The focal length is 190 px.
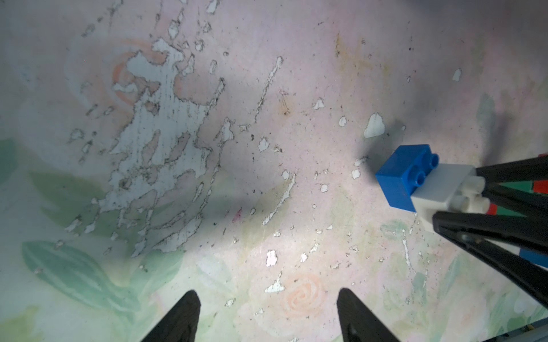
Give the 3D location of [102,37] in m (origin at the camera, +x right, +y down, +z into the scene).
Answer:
(-0.078, -0.065, 0.091)

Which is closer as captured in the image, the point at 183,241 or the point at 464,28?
the point at 183,241

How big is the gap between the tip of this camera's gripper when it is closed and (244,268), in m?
0.044

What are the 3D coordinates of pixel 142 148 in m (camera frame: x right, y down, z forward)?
(-0.068, -0.018, 0.104)

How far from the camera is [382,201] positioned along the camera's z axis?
0.167m

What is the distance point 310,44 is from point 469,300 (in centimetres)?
35.3

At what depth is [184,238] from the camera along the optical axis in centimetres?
11.9

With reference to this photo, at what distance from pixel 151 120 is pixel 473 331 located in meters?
0.457

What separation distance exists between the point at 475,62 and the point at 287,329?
27.7 cm

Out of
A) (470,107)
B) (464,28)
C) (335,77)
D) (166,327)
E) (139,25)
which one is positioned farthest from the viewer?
(470,107)

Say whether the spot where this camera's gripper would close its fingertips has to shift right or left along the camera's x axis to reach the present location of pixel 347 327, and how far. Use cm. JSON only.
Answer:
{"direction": "right", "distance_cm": 3.3}

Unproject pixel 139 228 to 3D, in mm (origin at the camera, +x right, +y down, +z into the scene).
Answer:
(-73, 24, 110)

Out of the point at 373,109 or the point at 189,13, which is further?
the point at 373,109

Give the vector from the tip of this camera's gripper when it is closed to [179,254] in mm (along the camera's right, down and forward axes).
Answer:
(-55, -9, 24)

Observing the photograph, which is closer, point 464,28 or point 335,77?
point 335,77

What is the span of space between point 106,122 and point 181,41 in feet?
0.179

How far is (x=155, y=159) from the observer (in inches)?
4.20

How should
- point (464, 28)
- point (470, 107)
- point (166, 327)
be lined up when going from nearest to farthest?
point (166, 327)
point (464, 28)
point (470, 107)

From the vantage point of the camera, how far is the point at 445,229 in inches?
4.67

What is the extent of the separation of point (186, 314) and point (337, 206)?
12.0 centimetres

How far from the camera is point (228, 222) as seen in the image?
12.6 cm

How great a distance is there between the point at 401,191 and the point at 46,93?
0.666 ft

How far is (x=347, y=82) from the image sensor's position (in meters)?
0.136

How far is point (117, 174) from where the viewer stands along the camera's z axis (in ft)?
0.335

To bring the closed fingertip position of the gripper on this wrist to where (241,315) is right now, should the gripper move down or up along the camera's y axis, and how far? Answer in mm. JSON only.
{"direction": "down", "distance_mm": 40}

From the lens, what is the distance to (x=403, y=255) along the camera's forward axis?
189 millimetres

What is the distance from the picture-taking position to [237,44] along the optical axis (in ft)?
0.359
